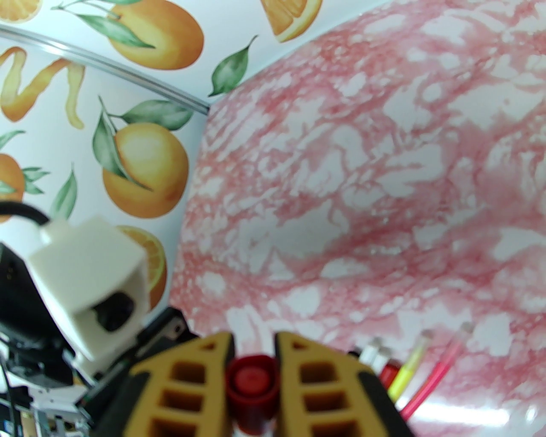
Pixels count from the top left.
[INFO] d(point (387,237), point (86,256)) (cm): 28.7
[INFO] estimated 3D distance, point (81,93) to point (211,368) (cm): 82.9
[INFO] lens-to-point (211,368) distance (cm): 6.5
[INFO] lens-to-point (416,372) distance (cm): 20.7
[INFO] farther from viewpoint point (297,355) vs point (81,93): point (81,93)
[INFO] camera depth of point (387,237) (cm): 28.7
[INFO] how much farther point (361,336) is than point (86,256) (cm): 19.1
